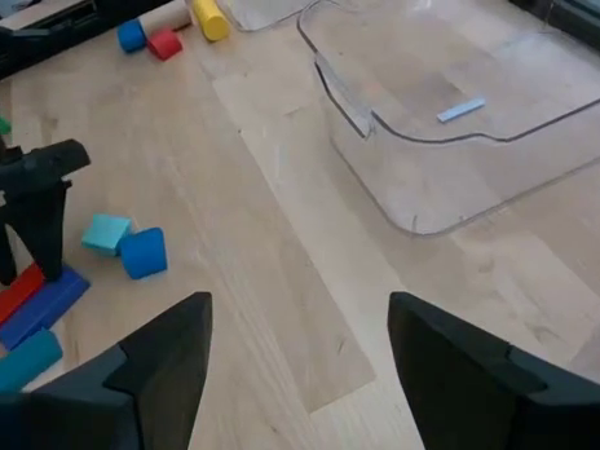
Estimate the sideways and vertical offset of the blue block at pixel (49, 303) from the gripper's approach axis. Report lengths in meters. Left 0.177 meters and down 0.108 meters.
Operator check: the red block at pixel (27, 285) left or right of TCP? Left.
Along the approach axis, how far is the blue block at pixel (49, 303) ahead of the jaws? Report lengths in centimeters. 19.1 centimeters.
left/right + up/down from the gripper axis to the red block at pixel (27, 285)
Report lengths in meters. Left 0.203 meters and down 0.102 meters.
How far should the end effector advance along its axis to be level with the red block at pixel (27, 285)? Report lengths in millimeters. 209 millimeters.
